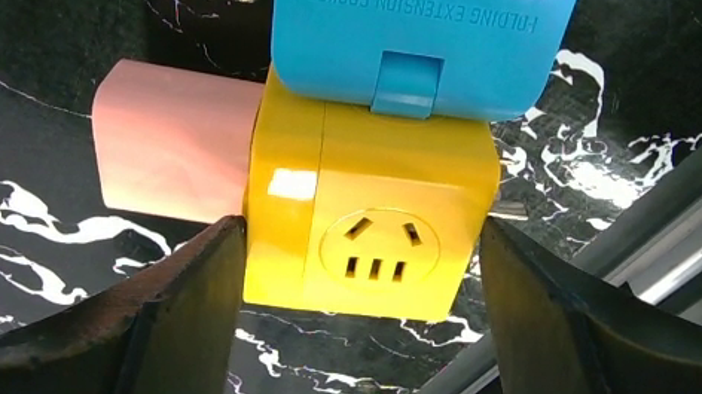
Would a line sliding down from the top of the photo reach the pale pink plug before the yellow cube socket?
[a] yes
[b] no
[a]

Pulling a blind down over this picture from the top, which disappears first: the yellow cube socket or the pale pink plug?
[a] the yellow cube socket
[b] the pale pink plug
[b]

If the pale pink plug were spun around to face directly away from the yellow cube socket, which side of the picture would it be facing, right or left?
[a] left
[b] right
[a]

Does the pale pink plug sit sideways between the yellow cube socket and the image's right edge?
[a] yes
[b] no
[b]

